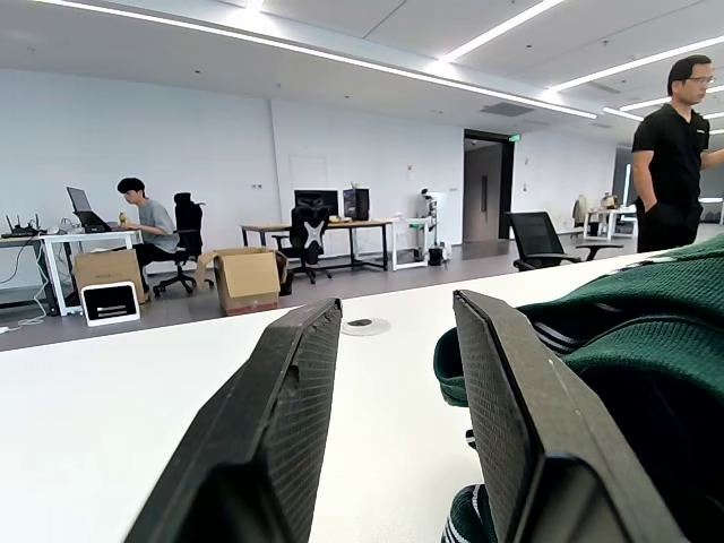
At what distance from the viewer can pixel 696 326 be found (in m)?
0.092

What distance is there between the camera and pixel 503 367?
0.063 meters

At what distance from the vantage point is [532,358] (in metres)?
0.064

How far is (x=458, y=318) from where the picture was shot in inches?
3.65

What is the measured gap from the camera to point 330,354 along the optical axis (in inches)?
3.45

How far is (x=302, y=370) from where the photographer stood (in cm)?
6.9

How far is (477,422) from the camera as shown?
0.079m

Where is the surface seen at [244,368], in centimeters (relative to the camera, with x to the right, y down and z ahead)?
(-2.5, 1.5, 6.5)

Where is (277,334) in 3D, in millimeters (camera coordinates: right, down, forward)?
(-21, 9, 72)

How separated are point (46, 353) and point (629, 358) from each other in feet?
2.041

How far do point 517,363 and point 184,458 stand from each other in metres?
0.058

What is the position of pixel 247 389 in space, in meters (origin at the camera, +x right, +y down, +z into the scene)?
(-0.023, 0.018, 0.061)

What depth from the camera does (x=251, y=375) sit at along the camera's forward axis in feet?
0.207

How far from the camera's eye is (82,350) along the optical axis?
456mm
